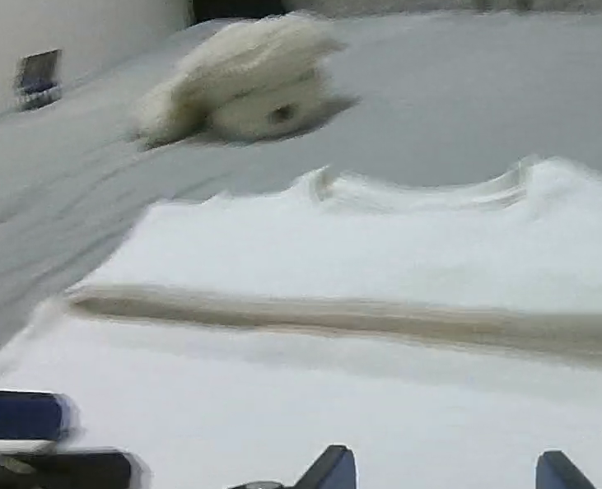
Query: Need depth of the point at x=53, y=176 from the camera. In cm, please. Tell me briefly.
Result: Measured from the camera, the point at x=53, y=176 is 62.8 cm away.
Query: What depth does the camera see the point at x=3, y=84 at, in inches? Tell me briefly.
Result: The point at x=3, y=84 appears at a camera distance of 71.7 in.
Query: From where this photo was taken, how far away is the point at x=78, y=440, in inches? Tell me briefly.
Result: The range from the camera to the point at x=78, y=440 is 9.0 in.
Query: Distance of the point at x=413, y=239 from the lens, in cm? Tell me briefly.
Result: The point at x=413, y=239 lies at roughly 30.9 cm from the camera.
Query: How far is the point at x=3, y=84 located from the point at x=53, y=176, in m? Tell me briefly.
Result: The distance separating the point at x=3, y=84 and the point at x=53, y=176 is roughly 1.476 m.
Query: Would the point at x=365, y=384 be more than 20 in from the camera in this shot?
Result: no
